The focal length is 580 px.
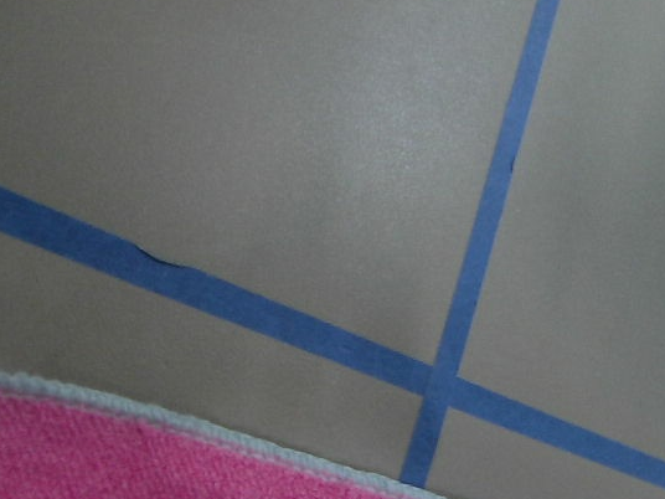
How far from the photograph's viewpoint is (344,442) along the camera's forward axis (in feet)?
0.567

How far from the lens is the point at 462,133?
201mm

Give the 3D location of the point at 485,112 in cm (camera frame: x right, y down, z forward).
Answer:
(5.5, -4.9, 20.6)

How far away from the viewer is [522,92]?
214 mm

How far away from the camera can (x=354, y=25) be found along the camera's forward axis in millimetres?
189

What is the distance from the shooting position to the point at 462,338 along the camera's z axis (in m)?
0.193

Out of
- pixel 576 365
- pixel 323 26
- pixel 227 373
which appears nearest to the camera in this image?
pixel 227 373

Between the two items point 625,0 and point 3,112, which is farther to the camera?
point 625,0

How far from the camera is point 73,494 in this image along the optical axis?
14.2 cm

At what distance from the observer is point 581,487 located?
0.675 ft

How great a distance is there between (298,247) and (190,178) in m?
0.037

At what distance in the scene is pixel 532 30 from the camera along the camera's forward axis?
0.219 metres

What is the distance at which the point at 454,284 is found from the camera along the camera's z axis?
0.194m

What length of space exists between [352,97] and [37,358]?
11.7 cm

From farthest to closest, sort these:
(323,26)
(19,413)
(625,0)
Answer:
(625,0)
(323,26)
(19,413)

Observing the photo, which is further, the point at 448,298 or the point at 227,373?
the point at 448,298

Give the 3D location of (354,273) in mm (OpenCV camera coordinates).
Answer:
(7, 8, 180)

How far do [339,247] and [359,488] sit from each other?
73 millimetres

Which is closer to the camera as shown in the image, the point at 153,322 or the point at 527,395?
the point at 153,322

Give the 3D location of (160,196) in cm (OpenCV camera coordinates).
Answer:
(-4.7, -1.4, 16.0)

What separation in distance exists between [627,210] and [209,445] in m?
0.183

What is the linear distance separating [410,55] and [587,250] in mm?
100
